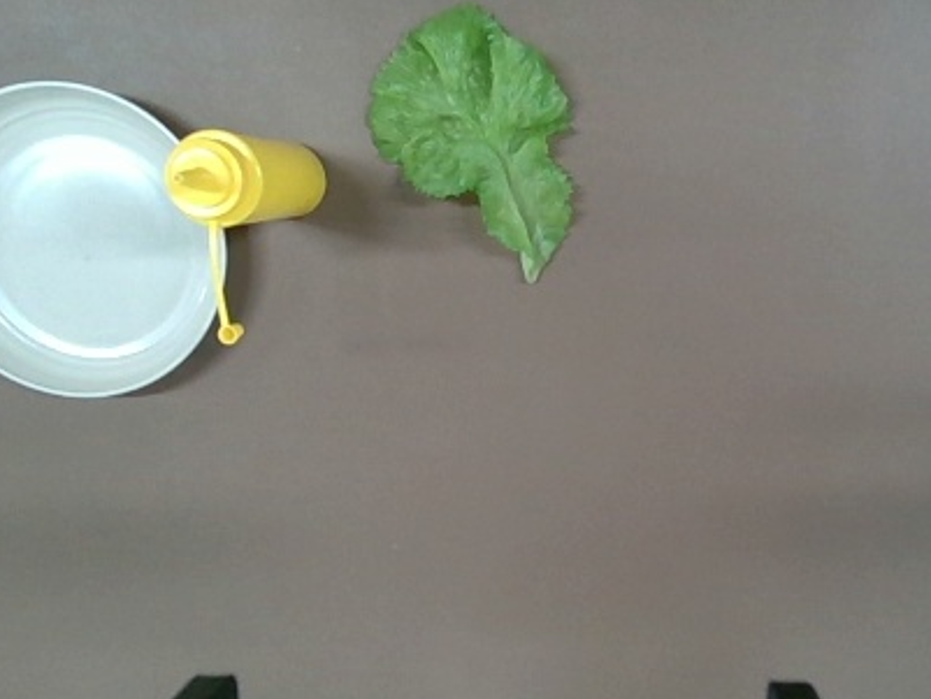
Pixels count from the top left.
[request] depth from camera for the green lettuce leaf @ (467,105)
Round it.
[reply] About 56 cm from the camera.
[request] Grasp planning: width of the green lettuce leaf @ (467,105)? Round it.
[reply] 14 cm or so.
